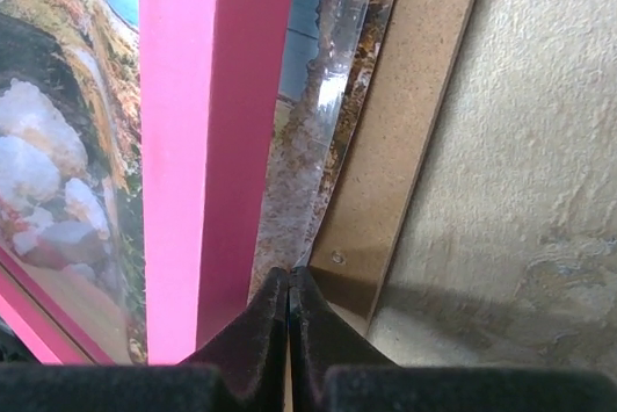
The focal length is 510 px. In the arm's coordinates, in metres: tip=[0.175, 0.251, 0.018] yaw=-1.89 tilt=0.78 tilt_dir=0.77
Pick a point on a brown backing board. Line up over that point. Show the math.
Brown backing board: at (371, 176)
Spot straight below the gripper: (297, 271)
Error right in the picture ~ 0.023 m
Error up in the picture ~ 0.039 m
Picture right, in the arm's axes = (cos(yaw), sin(yaw)) = (cos(-1.89), sin(-1.89)) = (-0.314, -0.949)
Picture up, in the arm's axes = (-sin(yaw), cos(yaw)) = (0.949, -0.314)
Move = error right * picture right + error up * picture up = 0.023 * (-0.314, -0.949) + 0.039 * (0.949, -0.314) = (0.030, -0.034) m
New position = tip + move = (0.175, 0.251) + (0.030, -0.034) = (0.205, 0.217) m
Length of the move = sqrt(0.030**2 + (-0.034)**2) = 0.045 m
Lined up to begin with (within 0.02 m)? 0.045 >= 0.02, so no
